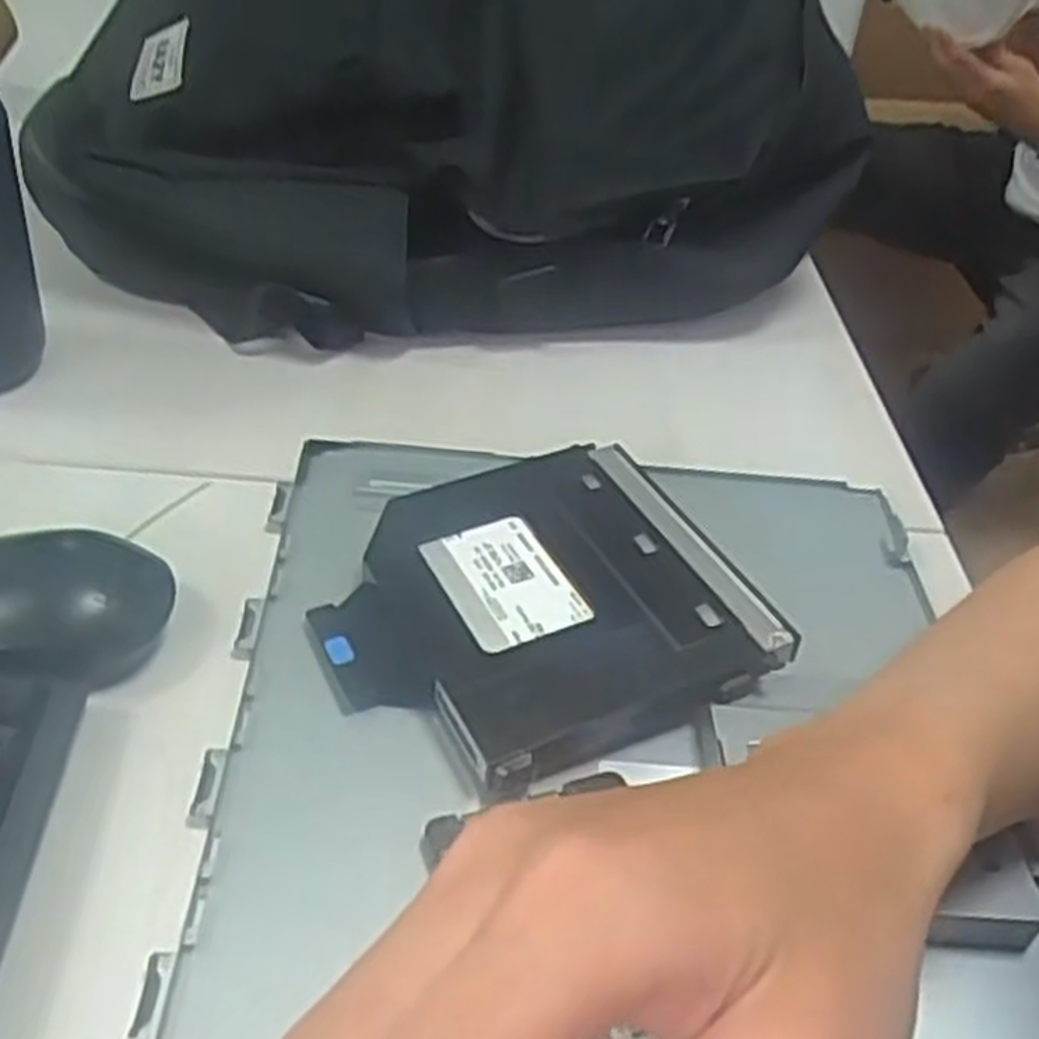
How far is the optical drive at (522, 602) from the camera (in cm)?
40.1
